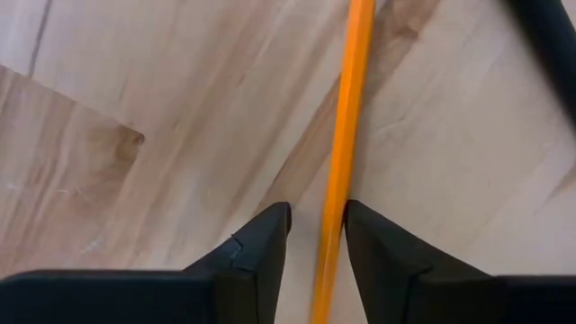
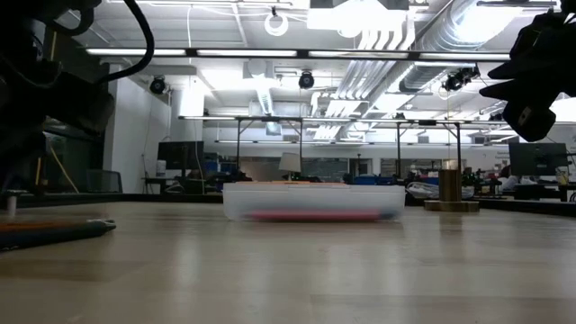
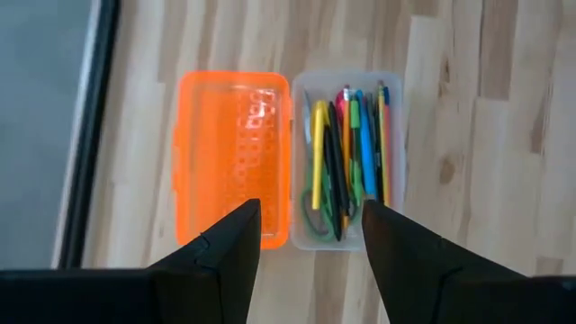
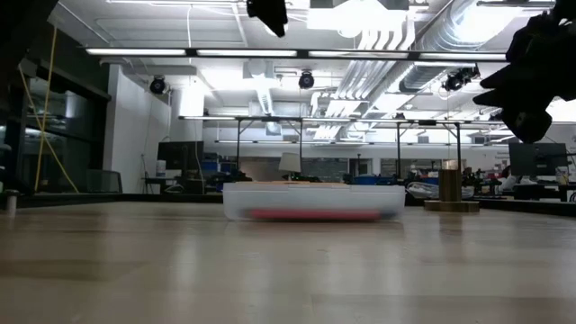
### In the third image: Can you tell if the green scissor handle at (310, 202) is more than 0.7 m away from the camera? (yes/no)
No.

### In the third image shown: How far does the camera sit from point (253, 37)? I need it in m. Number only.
0.399

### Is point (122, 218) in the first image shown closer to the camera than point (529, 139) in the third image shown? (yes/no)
Yes.

